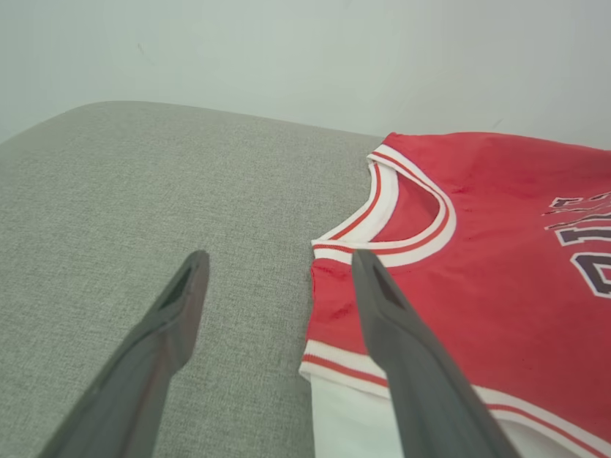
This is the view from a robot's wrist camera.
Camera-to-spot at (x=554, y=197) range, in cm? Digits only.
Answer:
29.3
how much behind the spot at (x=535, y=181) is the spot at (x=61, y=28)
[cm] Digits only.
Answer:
26.4
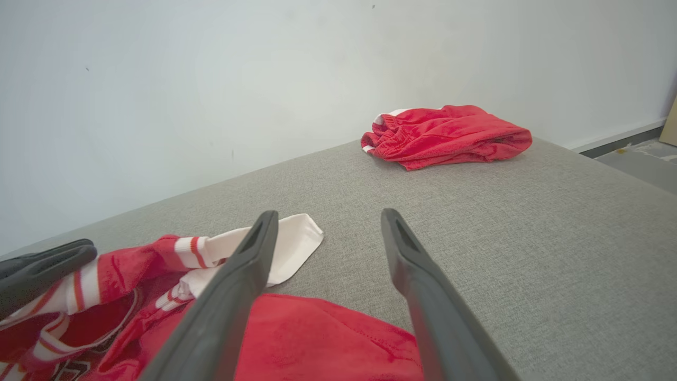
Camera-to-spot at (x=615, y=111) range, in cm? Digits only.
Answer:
71.2
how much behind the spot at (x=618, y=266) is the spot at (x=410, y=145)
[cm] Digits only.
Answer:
13.9
